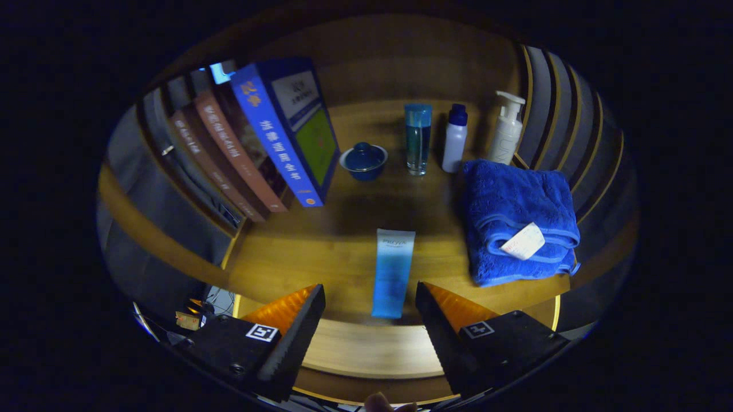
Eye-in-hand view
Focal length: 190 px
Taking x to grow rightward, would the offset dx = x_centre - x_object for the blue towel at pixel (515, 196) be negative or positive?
negative
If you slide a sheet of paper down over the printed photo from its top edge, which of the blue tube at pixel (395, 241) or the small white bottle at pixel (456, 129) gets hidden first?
the small white bottle
